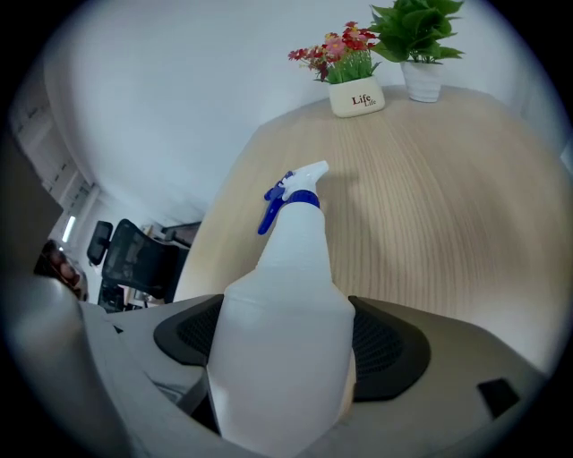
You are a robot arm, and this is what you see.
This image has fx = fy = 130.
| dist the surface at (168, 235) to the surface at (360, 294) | 131.0 centimetres |
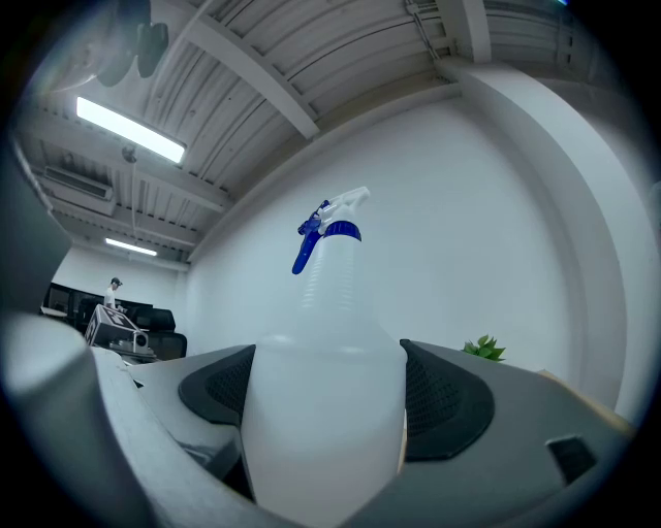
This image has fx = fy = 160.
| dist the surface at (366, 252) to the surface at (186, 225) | 495.1 centimetres |
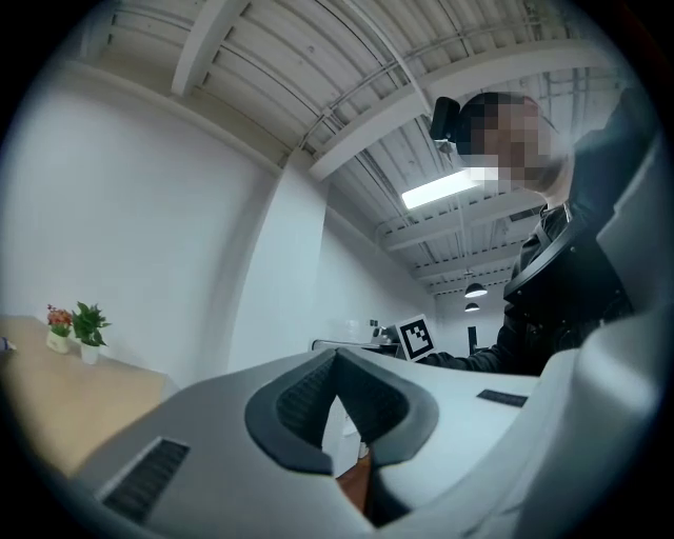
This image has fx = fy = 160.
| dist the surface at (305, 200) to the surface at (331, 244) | 74.6 centimetres |
